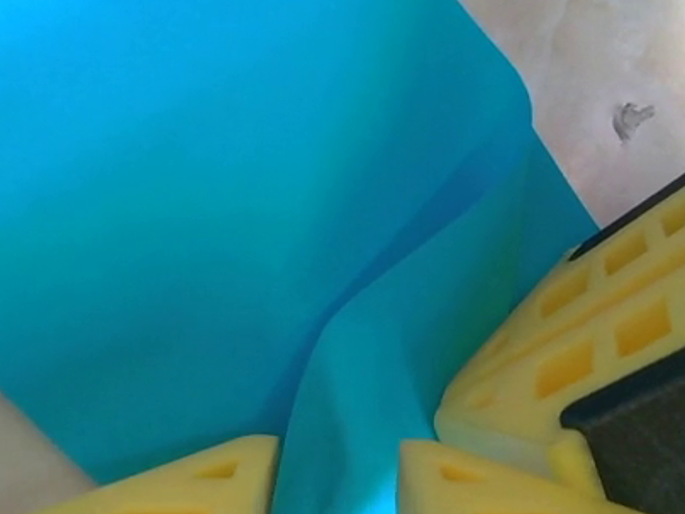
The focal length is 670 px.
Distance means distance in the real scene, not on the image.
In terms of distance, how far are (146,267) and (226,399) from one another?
22mm

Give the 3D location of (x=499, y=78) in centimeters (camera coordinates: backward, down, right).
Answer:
(-12.3, -3.3, 2.9)

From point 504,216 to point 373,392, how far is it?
0.04m

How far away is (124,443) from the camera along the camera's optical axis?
0.09 meters

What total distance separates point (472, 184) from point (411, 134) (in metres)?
0.02

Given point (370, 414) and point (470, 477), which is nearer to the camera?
point (470, 477)

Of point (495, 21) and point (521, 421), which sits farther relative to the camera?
point (495, 21)

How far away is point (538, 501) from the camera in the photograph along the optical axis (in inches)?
2.86

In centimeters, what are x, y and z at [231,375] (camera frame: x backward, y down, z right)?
(-9.6, 1.7, -1.6)

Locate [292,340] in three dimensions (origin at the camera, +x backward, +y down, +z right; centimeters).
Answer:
(-10.1, 1.2, -0.7)

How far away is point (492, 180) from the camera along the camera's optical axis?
0.12 meters

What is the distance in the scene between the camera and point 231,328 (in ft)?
0.31

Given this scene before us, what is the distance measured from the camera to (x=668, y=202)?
109 mm

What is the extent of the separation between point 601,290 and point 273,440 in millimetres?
53

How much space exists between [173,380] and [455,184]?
0.06 metres

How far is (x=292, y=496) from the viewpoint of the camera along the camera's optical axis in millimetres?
98

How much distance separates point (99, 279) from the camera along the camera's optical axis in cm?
8.6

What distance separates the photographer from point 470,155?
4.71 inches

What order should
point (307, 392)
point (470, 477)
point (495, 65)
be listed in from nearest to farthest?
point (470, 477) → point (307, 392) → point (495, 65)

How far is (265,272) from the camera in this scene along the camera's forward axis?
0.10 meters

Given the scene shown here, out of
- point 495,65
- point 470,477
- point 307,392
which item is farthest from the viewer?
point 495,65

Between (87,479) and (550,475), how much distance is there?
57 millimetres

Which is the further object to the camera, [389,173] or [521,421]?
[389,173]
